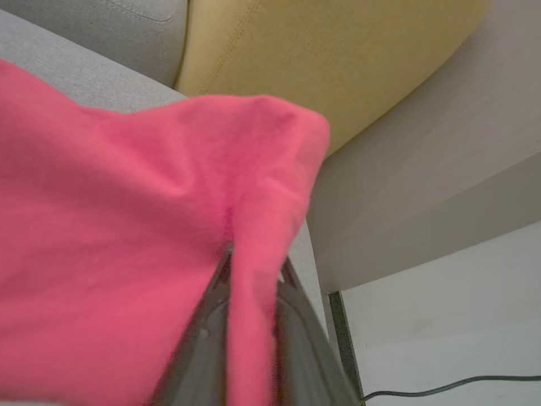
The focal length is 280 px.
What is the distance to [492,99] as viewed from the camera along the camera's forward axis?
0.384 metres

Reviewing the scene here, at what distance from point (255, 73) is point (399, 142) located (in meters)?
0.255

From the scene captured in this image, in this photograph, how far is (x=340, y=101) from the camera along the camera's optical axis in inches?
17.54

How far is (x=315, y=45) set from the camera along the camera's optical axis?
1.228 feet

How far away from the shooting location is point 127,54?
0.406 m

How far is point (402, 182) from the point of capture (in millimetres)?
452

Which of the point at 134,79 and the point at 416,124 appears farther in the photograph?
the point at 416,124

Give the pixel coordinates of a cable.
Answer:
(482,378)

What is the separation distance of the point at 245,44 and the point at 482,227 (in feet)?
1.490

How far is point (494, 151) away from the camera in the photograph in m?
0.365

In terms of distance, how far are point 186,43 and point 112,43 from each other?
0.418 feet

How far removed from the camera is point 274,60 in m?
0.387

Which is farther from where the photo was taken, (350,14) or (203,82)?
(203,82)

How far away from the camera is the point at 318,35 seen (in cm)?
36.5

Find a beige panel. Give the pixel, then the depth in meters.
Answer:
[453, 141], 0.408 meters

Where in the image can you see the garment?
(58, 225)

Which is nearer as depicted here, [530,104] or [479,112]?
[530,104]

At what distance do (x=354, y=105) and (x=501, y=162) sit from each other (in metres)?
0.209

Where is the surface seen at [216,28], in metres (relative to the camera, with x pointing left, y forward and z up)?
(0.077, 0.405, 0.247)

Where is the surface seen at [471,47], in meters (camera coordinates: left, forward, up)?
(-0.288, 0.423, 0.223)
